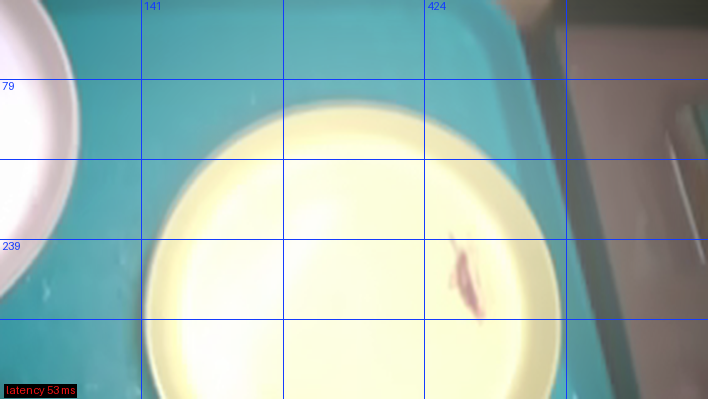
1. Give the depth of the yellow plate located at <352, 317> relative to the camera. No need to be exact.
The camera is 375 mm from the yellow plate located at <352, 317>.
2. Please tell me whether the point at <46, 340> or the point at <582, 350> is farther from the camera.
The point at <582, 350>, I'd say.
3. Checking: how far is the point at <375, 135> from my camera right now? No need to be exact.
The depth is 392 mm.
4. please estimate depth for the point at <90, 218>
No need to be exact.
The point at <90, 218> sits about 357 mm away.
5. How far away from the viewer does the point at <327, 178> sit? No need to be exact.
Approximately 388 mm.
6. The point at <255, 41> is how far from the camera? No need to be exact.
Somewhere near 400 mm.
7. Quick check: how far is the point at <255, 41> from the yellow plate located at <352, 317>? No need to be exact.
roughly 139 mm
